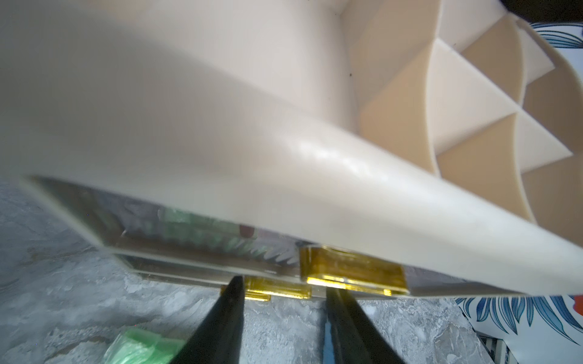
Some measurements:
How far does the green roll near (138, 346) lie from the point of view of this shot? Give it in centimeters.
16.2
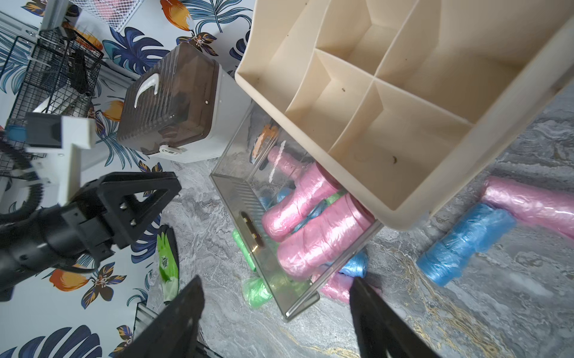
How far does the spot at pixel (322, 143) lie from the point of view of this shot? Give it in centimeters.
16.4
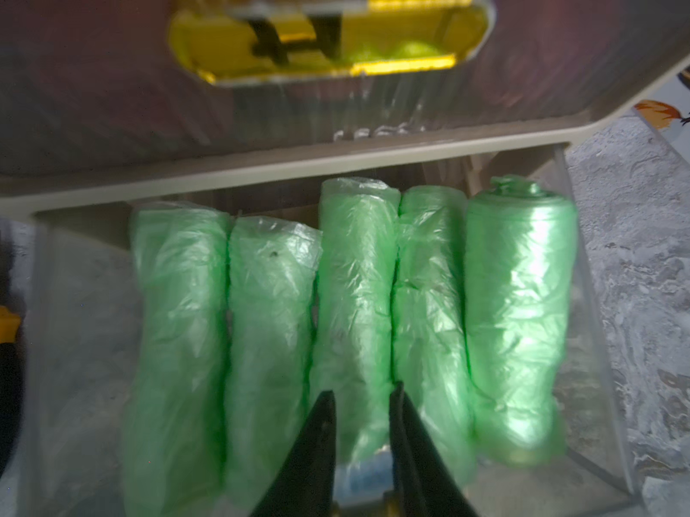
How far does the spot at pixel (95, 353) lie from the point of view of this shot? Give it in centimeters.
22.8
